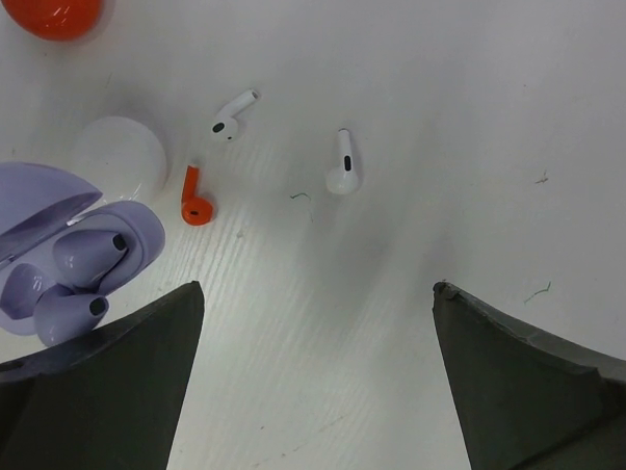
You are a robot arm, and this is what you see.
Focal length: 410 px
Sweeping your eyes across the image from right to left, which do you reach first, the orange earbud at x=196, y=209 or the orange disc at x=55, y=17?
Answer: The orange earbud
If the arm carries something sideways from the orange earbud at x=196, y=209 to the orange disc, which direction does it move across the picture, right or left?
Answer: Left
